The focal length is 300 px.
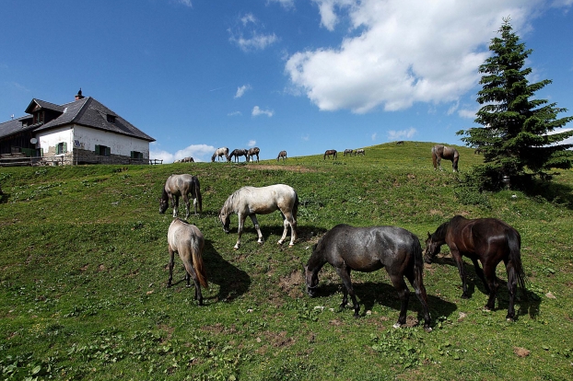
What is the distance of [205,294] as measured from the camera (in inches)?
357

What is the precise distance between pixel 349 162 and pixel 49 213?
31.5 meters

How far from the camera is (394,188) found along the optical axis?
66.0 ft

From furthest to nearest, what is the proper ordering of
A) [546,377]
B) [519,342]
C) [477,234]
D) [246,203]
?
[246,203] > [477,234] > [519,342] > [546,377]

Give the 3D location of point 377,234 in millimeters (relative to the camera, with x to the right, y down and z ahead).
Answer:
(2257, 1093, 7486)

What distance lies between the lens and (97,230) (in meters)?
13.8

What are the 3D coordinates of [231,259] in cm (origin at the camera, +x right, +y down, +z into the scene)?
(-202, 253, 1100)

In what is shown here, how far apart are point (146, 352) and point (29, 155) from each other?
46.4 meters

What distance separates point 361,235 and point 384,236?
61 centimetres

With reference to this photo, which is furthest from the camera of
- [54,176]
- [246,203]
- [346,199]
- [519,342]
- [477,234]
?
[54,176]

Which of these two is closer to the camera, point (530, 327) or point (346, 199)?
point (530, 327)

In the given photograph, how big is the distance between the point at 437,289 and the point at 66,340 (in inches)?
384

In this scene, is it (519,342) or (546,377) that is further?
(519,342)

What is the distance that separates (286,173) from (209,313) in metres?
16.4

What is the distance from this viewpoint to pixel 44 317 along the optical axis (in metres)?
7.79

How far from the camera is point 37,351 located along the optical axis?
6320mm

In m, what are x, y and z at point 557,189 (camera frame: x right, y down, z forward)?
(17.72, -0.08, 19.80)

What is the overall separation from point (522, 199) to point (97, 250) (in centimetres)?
2305

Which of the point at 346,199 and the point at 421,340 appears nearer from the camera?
the point at 421,340

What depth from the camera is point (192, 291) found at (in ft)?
30.1

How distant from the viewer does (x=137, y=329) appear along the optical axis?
23.5ft

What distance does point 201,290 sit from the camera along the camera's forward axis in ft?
30.1

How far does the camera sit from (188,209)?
51.1 ft
